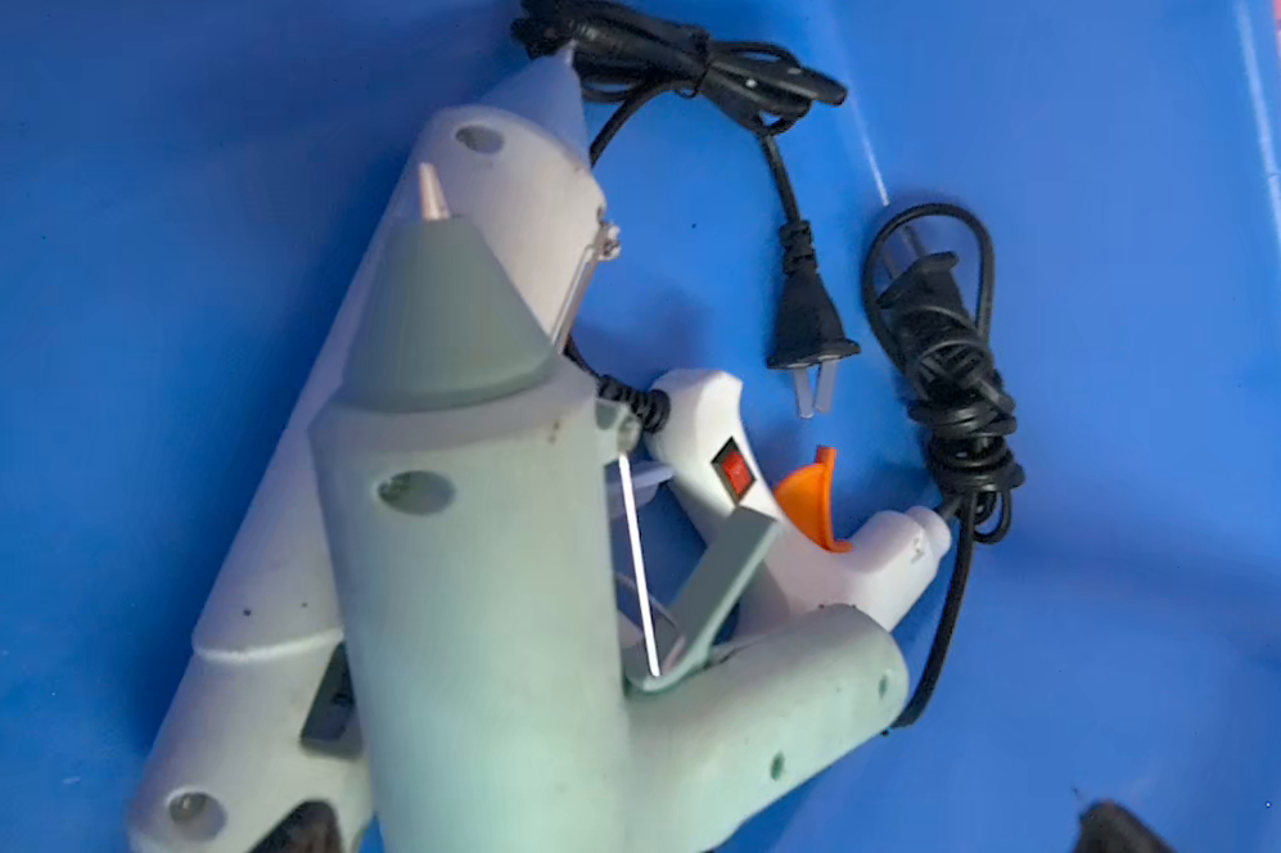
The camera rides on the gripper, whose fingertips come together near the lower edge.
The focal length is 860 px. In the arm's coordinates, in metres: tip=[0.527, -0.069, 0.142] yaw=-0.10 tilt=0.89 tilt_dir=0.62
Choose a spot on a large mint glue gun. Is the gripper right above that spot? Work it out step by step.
Large mint glue gun: pixel (491, 675)
Spot straight below the gripper: (518, 754)
Error right in the picture ≈ -0.005 m
Error up in the picture ≈ 0.012 m
Picture right, in the arm's axes = (cos(yaw), sin(yaw)) = (cos(-0.10), sin(-0.10)) = (0.995, -0.100)
Picture up, in the arm's axes = (-sin(yaw), cos(yaw)) = (0.100, 0.995)
Move = error right × picture right + error up × picture up = -0.005 × (0.995, -0.100) + 0.012 × (0.100, 0.995) = (-0.004, 0.012) m
Goal = tip + move = (0.527, -0.069) + (-0.004, 0.012) = (0.523, -0.057) m
Length of the move = √((-0.004)² + 0.012²) = 0.013 m
Lined up (within 0.02 m)? 0.013 < 0.02, so yes
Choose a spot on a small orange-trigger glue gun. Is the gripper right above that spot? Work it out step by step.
Small orange-trigger glue gun: pixel (718, 460)
Spot straight below the gripper: (518, 754)
Error right in the picture ≈ 0.095 m
Error up in the picture ≈ 0.036 m
Picture right, in the arm's axes = (cos(yaw), sin(yaw)) = (cos(-0.10), sin(-0.10)) = (0.995, -0.100)
Picture up, in the arm's axes = (-sin(yaw), cos(yaw)) = (0.100, 0.995)
Move = error right × picture right + error up × picture up = 0.095 × (0.995, -0.100) + 0.036 × (0.100, 0.995) = (0.098, 0.026) m
Goal = tip + move = (0.527, -0.069) + (0.098, 0.026) = (0.625, -0.043) m
Length of the move = √(0.098² + 0.026²) = 0.101 m
Lined up (within 0.02 m)? 0.101 ≥ 0.02, so no
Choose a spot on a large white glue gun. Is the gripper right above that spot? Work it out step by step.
Large white glue gun: pixel (264, 596)
Spot straight below the gripper: (518, 754)
Error right in the picture ≈ -0.021 m
Error up in the picture ≈ 0.017 m
Picture right, in the arm's axes = (cos(yaw), sin(yaw)) = (cos(-0.10), sin(-0.10)) = (0.995, -0.100)
Picture up, in the arm's axes = (-sin(yaw), cos(yaw)) = (0.100, 0.995)
Move = error right × picture right + error up × picture up = -0.021 × (0.995, -0.100) + 0.017 × (0.100, 0.995) = (-0.019, 0.019) m
Goal = tip + move = (0.527, -0.069) + (-0.019, 0.019) = (0.508, -0.050) m
Length of the move = √((-0.019)² + 0.019²) = 0.027 m
Lined up (within 0.02 m)? 0.027 ≥ 0.02, so no
